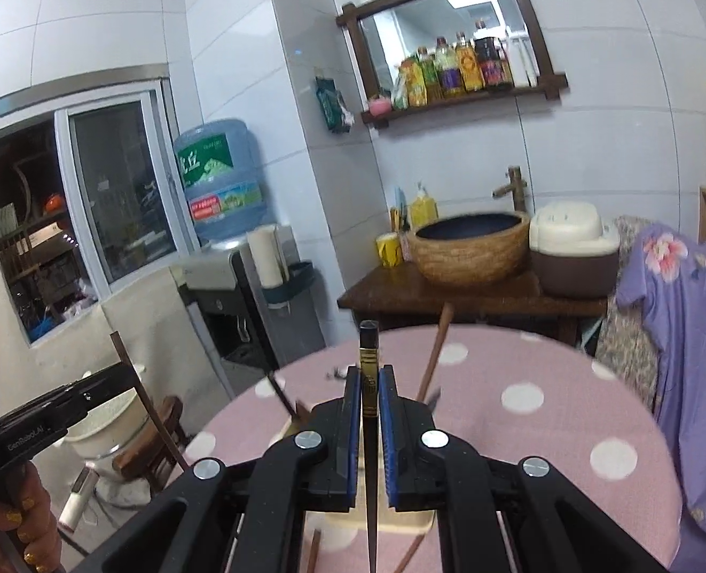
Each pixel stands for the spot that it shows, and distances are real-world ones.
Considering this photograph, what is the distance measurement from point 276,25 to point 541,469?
1194 millimetres

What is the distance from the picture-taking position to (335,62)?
1.040 meters

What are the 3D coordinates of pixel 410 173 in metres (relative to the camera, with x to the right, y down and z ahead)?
(0.221, -0.446, 1.220)

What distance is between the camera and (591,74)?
0.697 metres

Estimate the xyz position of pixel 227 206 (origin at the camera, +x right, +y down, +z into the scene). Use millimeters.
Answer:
(-390, -248, 943)

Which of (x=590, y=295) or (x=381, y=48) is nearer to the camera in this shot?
(x=590, y=295)

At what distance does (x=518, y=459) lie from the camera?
0.346m

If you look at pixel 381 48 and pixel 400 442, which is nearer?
pixel 400 442

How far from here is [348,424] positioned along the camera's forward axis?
0.085 metres

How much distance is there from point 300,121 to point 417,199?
0.523 meters

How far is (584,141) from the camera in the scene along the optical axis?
82.1cm

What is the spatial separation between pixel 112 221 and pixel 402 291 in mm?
1032

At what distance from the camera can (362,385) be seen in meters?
0.114

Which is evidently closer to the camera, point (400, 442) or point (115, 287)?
point (400, 442)

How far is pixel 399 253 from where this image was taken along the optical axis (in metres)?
1.222

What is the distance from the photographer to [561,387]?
0.434m

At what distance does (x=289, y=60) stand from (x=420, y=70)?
0.442 m

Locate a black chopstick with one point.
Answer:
(370, 460)
